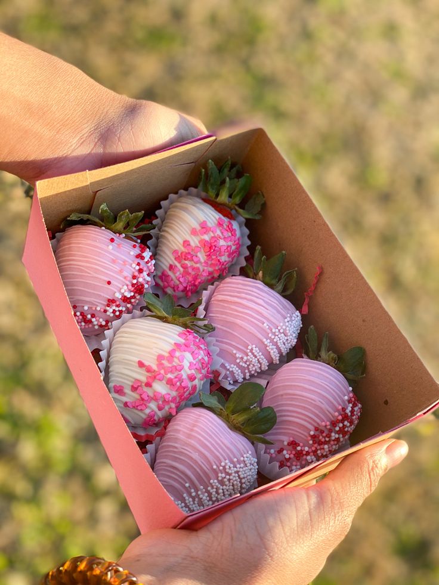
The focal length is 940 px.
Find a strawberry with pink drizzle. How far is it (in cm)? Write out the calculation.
Location: (314, 404)
Endpoints: (287, 467), (327, 334)
Span in the image = sqrt((327 - 287)^2 + (467 - 334)^2) = 139 px
Real span ≈ 6.9 cm
Distance from the camera = focal length * real span / span in the image = 940 * 6.9 / 139 = 46.7 cm
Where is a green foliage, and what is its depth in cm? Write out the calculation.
Location: (242, 411)
Endpoints: (200, 392), (273, 426)
Span in the image = sqrt((273 - 200)^2 + (426 - 392)^2) = 81 px
Real span ≈ 3.9 cm
Distance from the camera = focal length * real span / span in the image = 940 * 3.9 / 81 = 45.3 cm
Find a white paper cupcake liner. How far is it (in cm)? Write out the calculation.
Location: (104, 374)
Endpoints: (111, 327), (163, 424)
Span in the image = sqrt((163 - 111)^2 + (424 - 327)^2) = 110 px
Real span ≈ 5.5 cm
Distance from the camera = focal length * real span / span in the image = 940 * 5.5 / 110 = 47.0 cm
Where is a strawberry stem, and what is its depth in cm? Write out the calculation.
Location: (113, 221)
Endpoints: (67, 217), (153, 226)
Span in the image = sqrt((153 - 67)^2 + (226 - 217)^2) = 86 px
Real span ≈ 4.5 cm
Distance from the camera = focal length * real span / span in the image = 940 * 4.5 / 86 = 49.2 cm
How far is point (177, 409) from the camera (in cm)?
47.1
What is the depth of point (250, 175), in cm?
51.6
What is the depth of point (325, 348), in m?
0.486
